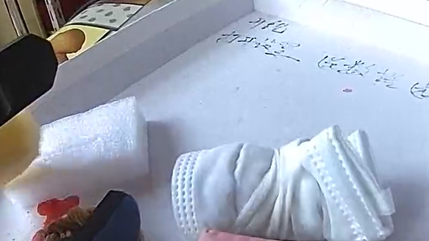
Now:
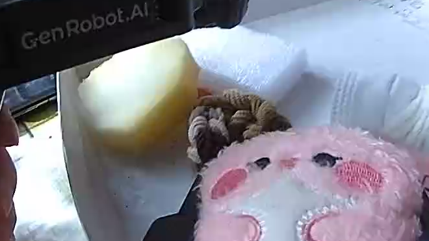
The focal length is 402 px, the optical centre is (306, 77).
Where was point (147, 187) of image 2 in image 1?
out of view
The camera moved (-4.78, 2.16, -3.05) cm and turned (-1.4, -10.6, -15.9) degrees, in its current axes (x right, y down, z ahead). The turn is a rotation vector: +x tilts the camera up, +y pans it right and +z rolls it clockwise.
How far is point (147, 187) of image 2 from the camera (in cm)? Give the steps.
Same point in image 1: out of view, so can't triangulate
Depth by eye ~ 17.5 cm
